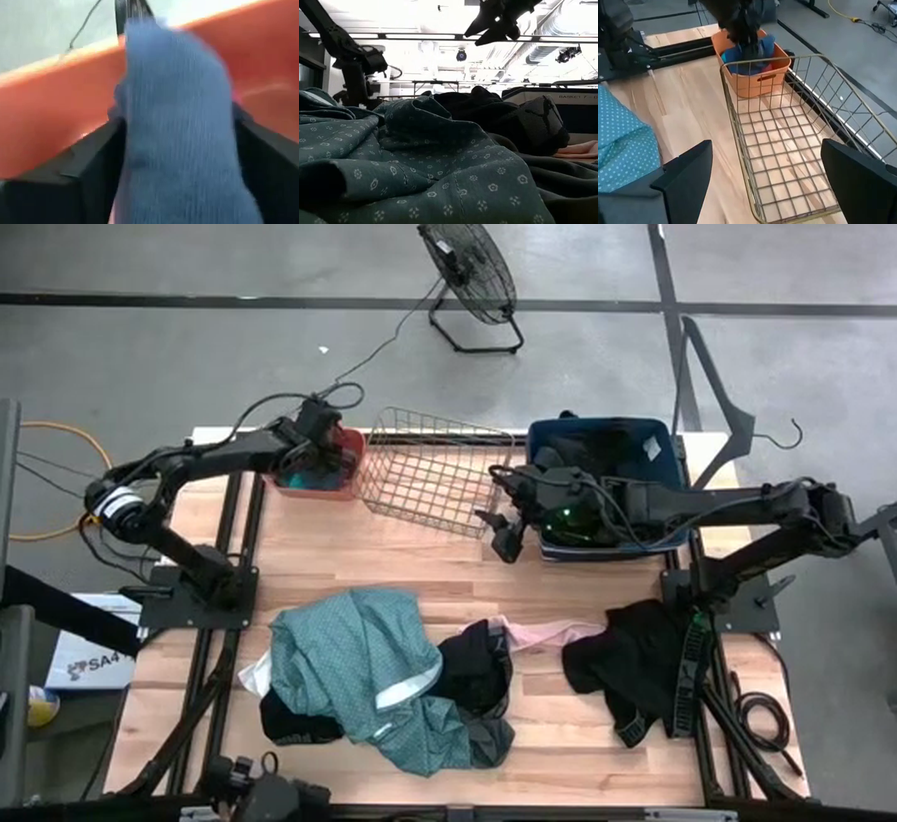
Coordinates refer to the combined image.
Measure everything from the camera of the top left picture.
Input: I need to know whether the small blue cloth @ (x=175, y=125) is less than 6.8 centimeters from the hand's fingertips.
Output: yes
